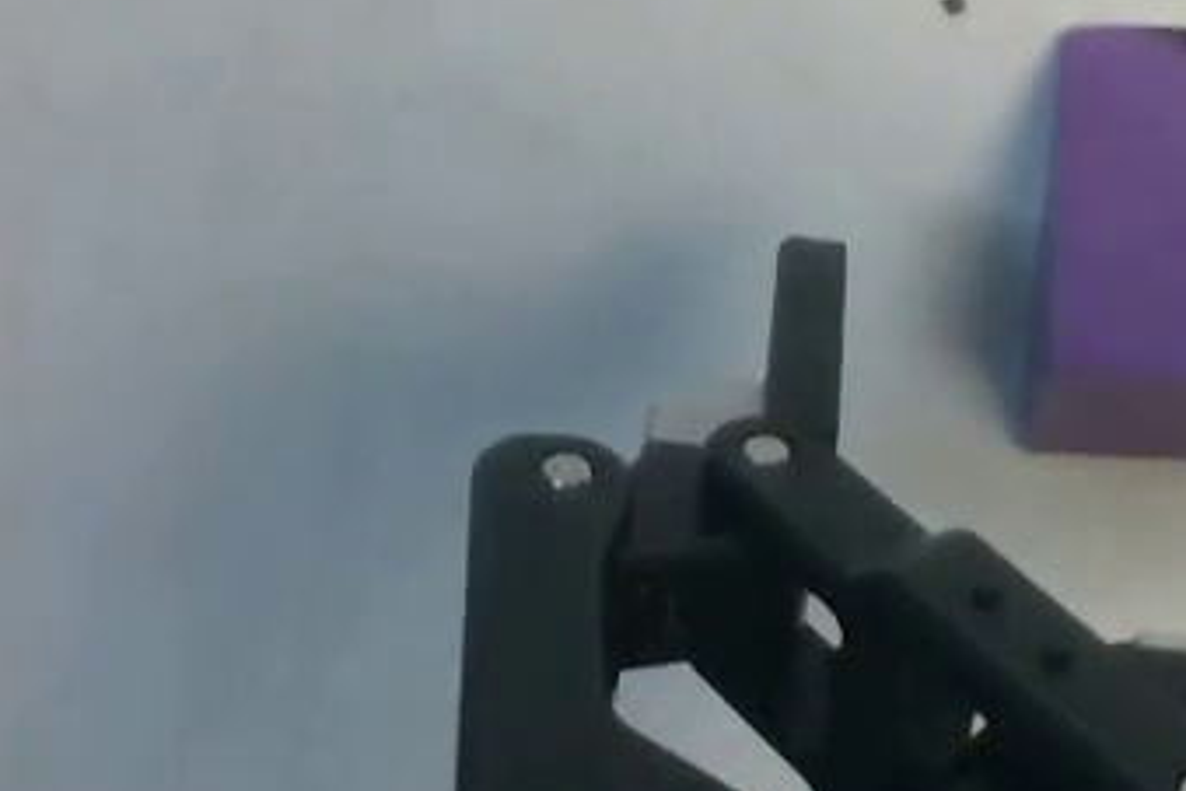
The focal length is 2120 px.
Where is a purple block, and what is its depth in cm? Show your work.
Position in the image: (1159, 355)
Endpoints: (1157, 452), (1174, 29)
Apparent size = sqrt((1174 - 1157)^2 + (452 - 29)^2) = 423 px
Real size ≈ 5.3 cm
Distance = focal length * real size / apparent size = 2120 * 5.3 / 423 = 26.6 cm
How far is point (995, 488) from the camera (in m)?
0.29
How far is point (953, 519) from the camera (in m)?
0.29
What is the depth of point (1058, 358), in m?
0.25
